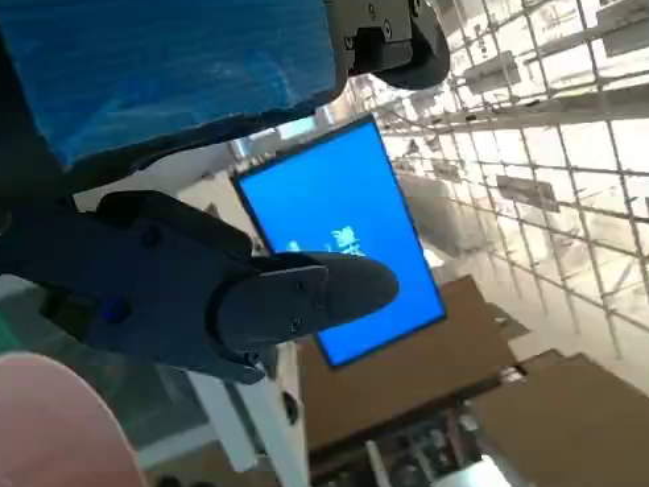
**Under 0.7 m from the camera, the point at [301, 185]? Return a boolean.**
false

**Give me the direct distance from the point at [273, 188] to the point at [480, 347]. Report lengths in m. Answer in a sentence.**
Taking depth into account, the point at [273, 188] and the point at [480, 347] are 3.20 m apart.

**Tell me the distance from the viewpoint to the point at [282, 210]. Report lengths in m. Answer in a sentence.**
The photo places the point at [282, 210] at a depth of 1.23 m.

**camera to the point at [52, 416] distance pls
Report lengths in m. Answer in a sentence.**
Seen from the camera, the point at [52, 416] lies at a depth of 0.30 m.

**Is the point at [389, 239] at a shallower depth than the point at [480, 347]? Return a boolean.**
true

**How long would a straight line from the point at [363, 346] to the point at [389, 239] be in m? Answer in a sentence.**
distance from the point at [363, 346] to the point at [389, 239] is roughly 0.29 m

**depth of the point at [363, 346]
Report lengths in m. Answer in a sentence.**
The camera sees the point at [363, 346] at a depth of 1.36 m.

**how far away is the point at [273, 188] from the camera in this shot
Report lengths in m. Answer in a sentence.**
The distance between the lens and the point at [273, 188] is 1.21 m.

